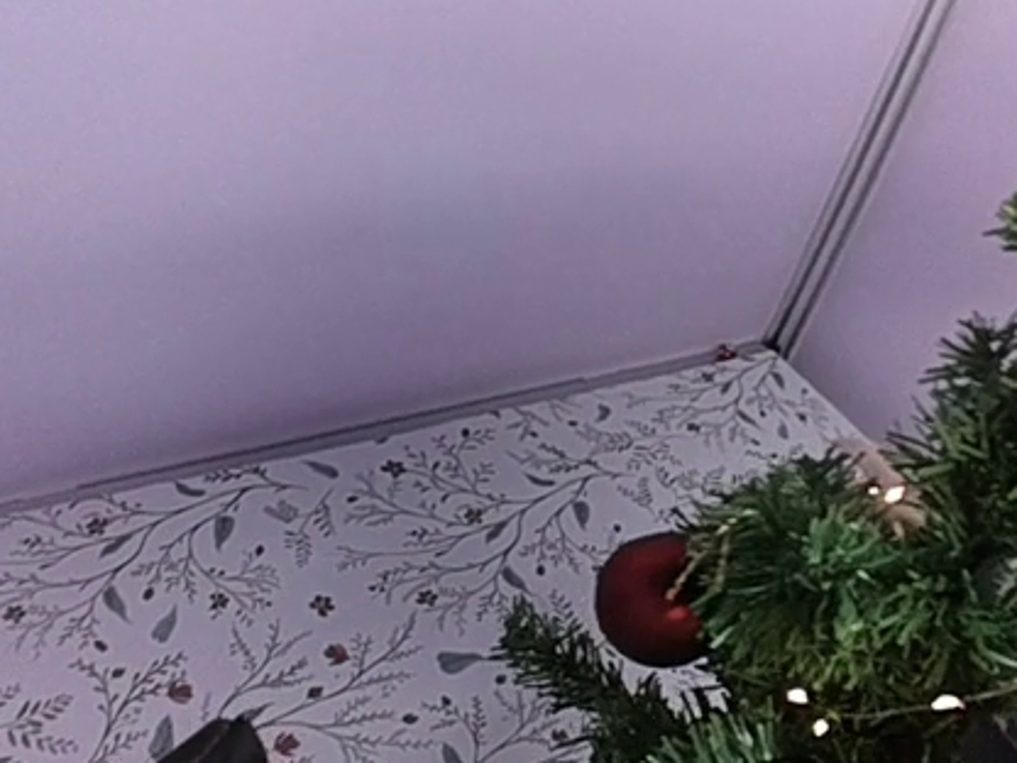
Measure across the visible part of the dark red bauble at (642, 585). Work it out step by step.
Physical span ≈ 4.3 cm
Endpoints: (634, 540), (657, 665)
Span in pixels = √((657 − 634)² + (665 − 540)²) = 127 px
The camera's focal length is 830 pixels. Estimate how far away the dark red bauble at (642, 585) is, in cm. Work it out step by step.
Distance from the camera = focal length × physical span / span in pixels = 830 × 4.3 / 127 = 28.1 cm
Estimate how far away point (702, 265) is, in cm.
84.5
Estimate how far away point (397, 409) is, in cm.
70.5
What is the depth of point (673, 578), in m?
0.259
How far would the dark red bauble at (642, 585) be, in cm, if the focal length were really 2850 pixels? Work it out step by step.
Distance from the camera = focal length × physical span / span in pixels = 2850 × 4.3 / 127 = 96.5 cm
